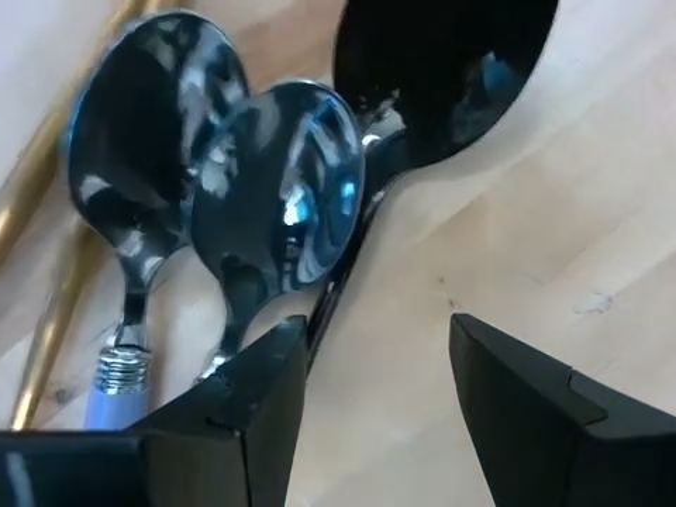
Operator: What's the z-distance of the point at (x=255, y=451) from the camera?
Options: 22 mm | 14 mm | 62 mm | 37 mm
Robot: 62 mm
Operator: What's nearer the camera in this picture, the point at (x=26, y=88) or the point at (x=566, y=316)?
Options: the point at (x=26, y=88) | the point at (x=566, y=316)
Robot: the point at (x=26, y=88)
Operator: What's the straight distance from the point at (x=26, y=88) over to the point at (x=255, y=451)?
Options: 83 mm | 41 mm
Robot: 83 mm
